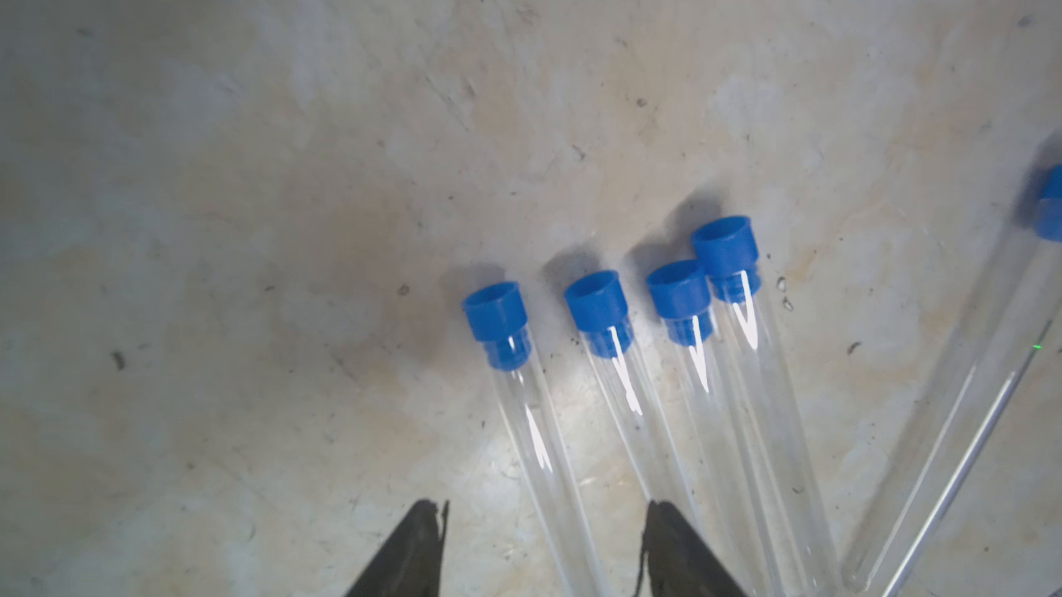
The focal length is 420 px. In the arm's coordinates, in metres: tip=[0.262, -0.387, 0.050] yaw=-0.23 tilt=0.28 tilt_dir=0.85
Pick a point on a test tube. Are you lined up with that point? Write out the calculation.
Test tube: pixel (494, 307)
Spot straight below the gripper: (517, 432)
Offset right in the image ≈ -0.006 m
Offset up in the image ≈ 0.040 m
Image right, in the arm's axes = (cos(yaw), sin(yaw)) = (cos(-0.23), sin(-0.23)) = (0.974, -0.228)
Image up, in the arm's axes = (-sin(yaw), cos(yaw)) = (0.228, 0.974)
Move = offset right × image right + offset up × image up = -0.006 × (0.974, -0.228) + 0.040 × (0.228, 0.974) = (0.003, 0.040) m
New position = tip + move = (0.262, -0.387) + (0.003, 0.040) = (0.265, -0.347) m
Distance to move = √(0.003² + 0.040²) = 0.040 m
Lined up (within 0.02 m)? 0.040 ≥ 0.02, so no
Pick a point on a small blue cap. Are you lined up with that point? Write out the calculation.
Small blue cap: pixel (726, 250)
Spot straight below the gripper: (517, 432)
Offset right in the image ≈ 0.053 m
Offset up in the image ≈ 0.053 m
Image right, in the arm's axes = (cos(yaw), sin(yaw)) = (cos(-0.23), sin(-0.23)) = (0.974, -0.228)
Image up, in the arm's axes = (-sin(yaw), cos(yaw)) = (0.228, 0.974)
Move = offset right × image right + offset up × image up = 0.053 × (0.974, -0.228) + 0.053 × (0.228, 0.974) = (0.064, 0.040) m
New position = tip + move = (0.262, -0.387) + (0.064, 0.040) = (0.326, -0.347) m
Distance to move = √(0.064² + 0.040²) = 0.075 m
Lined up (within 0.02 m)? 0.075 ≥ 0.02, so no
